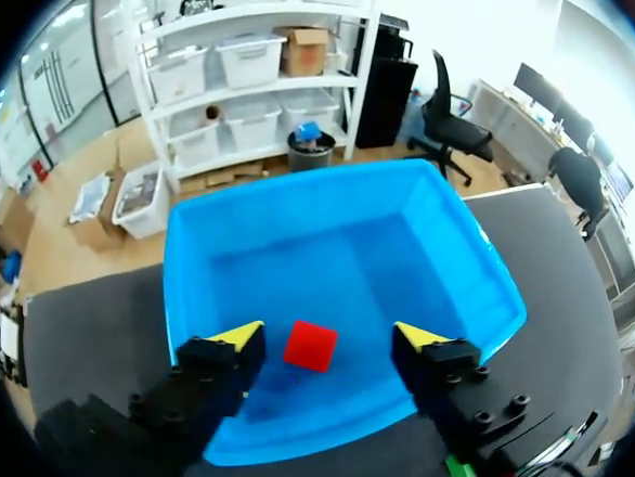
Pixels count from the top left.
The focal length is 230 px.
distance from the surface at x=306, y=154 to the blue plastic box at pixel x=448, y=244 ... 99.0 cm
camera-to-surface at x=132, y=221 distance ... 91.8 cm
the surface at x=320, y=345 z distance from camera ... 13.7 cm
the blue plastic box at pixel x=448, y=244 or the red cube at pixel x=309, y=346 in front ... the red cube
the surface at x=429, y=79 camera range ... 138.5 cm
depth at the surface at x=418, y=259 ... 21.2 cm
